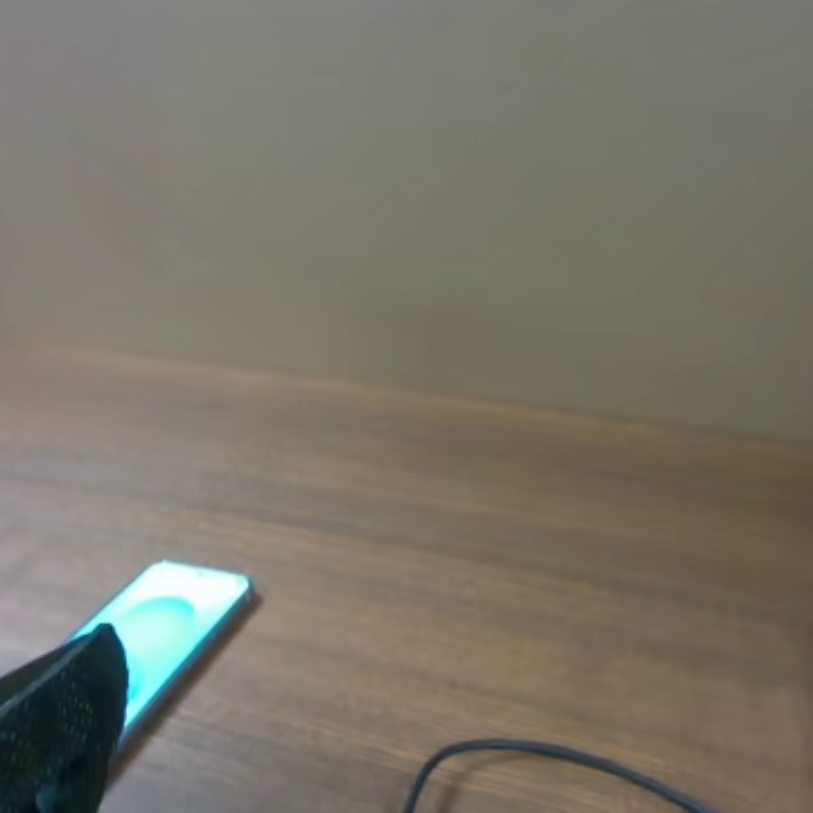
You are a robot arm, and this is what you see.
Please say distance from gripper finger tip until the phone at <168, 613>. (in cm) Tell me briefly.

34.9 cm in a straight line.

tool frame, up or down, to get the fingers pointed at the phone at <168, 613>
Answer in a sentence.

The gripper should go down.

